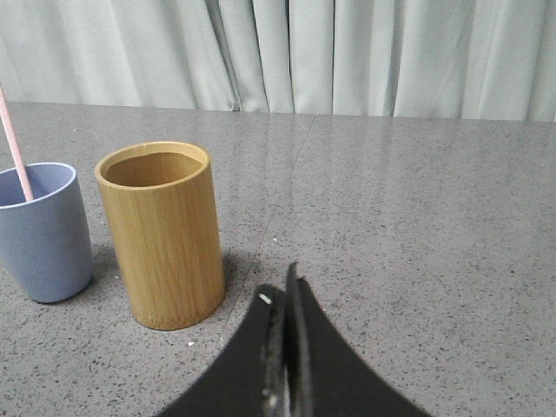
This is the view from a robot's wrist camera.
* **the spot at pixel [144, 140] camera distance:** 70 centimetres
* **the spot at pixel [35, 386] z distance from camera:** 30 centimetres
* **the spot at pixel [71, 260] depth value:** 36 centimetres
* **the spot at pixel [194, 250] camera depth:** 31 centimetres
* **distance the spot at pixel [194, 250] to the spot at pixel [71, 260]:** 12 centimetres
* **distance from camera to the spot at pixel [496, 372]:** 30 centimetres
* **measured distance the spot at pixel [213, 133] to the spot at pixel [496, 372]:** 54 centimetres
